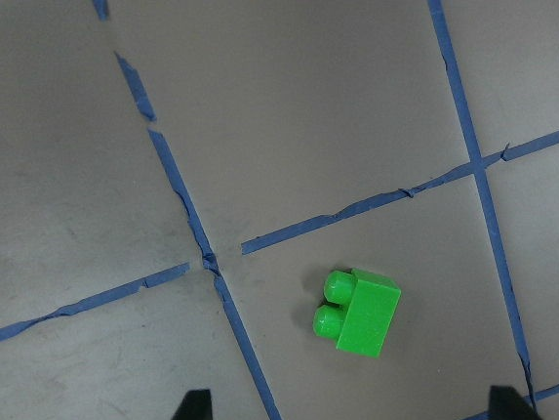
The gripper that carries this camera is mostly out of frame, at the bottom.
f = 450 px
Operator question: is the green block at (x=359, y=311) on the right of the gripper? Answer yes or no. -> yes
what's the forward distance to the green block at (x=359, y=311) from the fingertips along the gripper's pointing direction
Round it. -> 21 cm along the approach axis.
